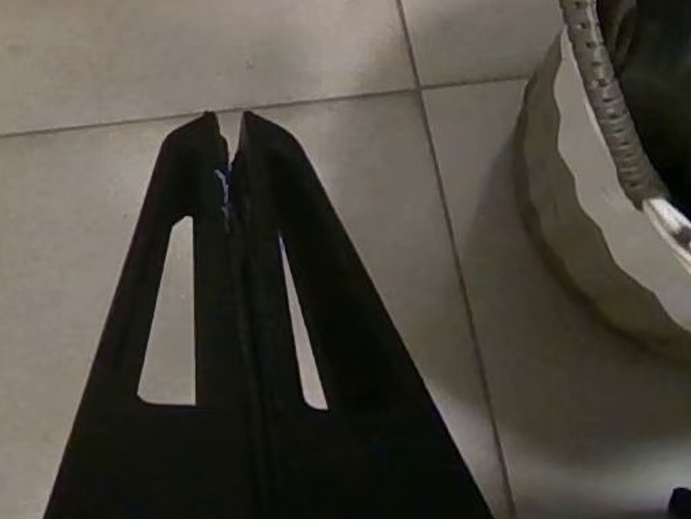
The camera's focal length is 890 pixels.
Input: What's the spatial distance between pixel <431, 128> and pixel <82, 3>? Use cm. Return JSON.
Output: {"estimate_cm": 31.2}
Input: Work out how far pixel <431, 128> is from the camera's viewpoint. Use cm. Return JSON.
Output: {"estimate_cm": 74.5}
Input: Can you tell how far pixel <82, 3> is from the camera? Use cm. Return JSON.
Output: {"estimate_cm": 72.6}
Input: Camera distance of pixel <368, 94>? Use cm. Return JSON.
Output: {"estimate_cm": 74.5}
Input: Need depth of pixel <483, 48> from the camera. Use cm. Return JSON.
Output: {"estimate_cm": 76.9}
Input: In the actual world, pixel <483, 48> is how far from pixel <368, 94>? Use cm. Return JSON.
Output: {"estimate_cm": 10.6}
